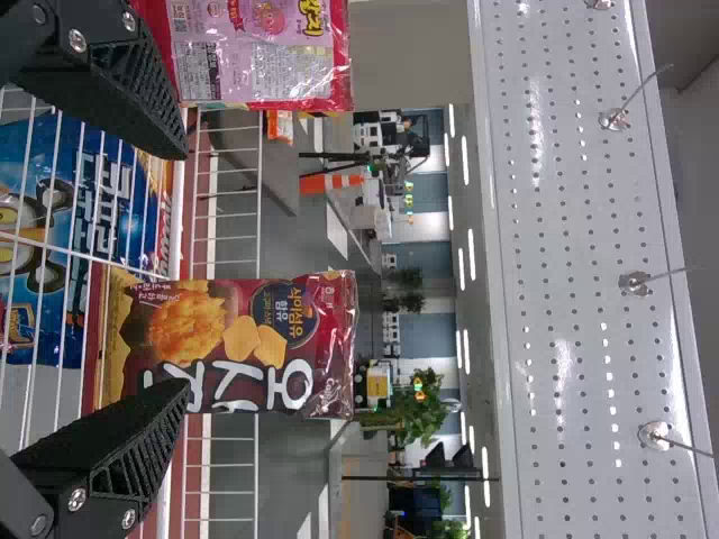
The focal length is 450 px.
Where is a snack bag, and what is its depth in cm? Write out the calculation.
Position in the image: (258, 345)
Endpoints: (126, 344), (353, 344)
Span in the image = 353 - 126 = 227 px
True span ≈ 21.3 cm
Depth = focal length × true span / span in the image = 450 × 21.3 / 227 = 42.2 cm
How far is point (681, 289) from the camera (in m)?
0.43
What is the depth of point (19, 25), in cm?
8.5
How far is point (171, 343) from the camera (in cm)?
37.8
